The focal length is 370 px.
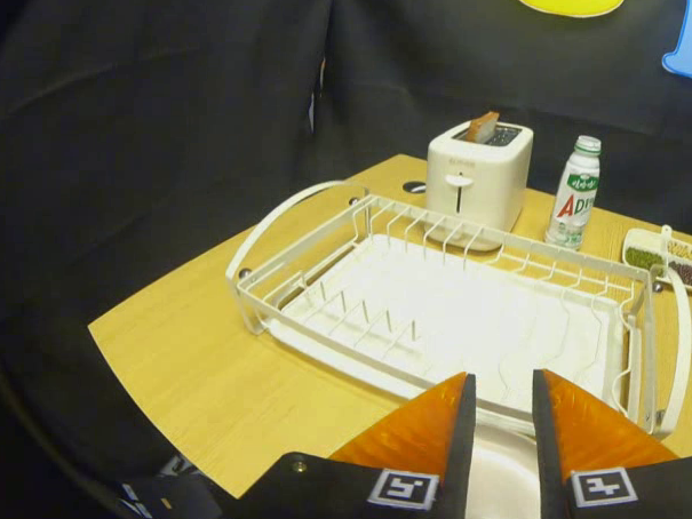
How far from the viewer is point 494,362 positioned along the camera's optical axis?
1.110 feet

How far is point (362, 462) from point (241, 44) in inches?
33.61

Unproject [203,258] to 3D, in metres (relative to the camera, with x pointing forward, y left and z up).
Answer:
(0.550, 0.226, -0.004)

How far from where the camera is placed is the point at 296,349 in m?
0.389

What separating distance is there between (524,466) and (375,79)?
2.919 feet

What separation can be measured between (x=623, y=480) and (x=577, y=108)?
0.805 metres

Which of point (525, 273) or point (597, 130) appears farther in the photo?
point (597, 130)

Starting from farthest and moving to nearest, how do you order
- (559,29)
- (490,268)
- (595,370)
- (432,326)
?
1. (559,29)
2. (490,268)
3. (432,326)
4. (595,370)

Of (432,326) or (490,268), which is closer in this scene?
(432,326)

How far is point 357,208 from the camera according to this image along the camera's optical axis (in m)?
0.505

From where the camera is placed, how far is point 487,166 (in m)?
0.420

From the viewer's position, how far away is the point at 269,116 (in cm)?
81.5

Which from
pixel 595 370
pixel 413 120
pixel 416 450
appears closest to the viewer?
pixel 416 450

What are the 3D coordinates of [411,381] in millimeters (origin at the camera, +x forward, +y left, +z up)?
(293, -46, -115)

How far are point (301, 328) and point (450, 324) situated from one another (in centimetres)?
16.7

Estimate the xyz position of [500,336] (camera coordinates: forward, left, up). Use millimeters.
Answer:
(367, -158, -97)

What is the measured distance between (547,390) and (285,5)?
0.927 m

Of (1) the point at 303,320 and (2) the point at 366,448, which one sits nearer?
(2) the point at 366,448

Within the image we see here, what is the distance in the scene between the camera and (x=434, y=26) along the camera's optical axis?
0.672 metres

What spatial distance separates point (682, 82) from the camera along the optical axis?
0.441 metres

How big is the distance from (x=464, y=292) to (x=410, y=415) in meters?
0.347

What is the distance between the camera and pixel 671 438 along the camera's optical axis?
0.687ft

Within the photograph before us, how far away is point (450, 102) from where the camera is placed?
752 mm
